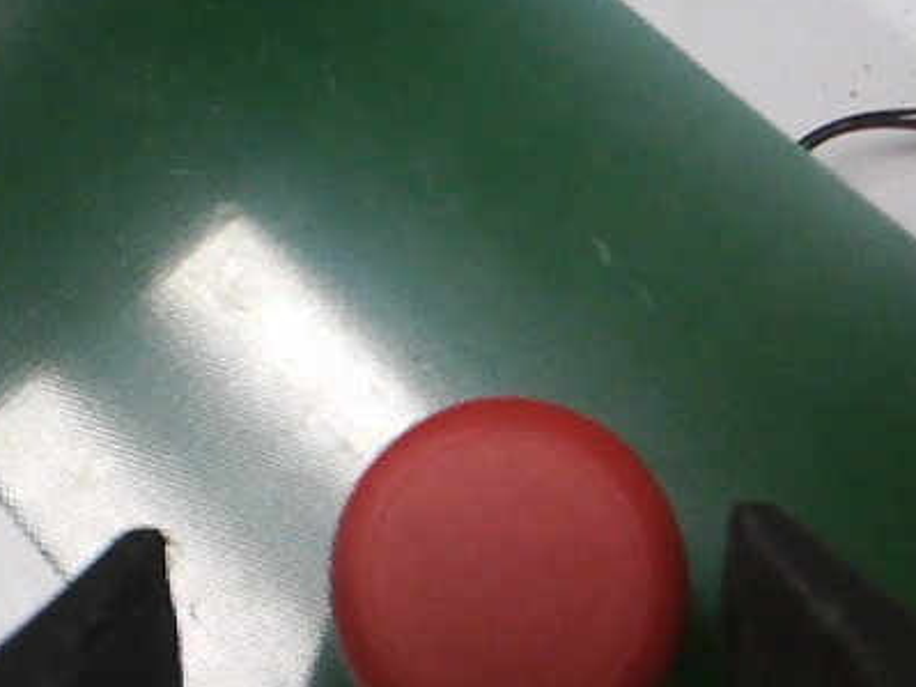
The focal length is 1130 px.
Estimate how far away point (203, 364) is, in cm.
21.0
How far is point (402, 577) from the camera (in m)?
0.120
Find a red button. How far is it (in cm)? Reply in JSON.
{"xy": [515, 580], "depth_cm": 11.8}
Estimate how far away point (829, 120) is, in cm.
28.3
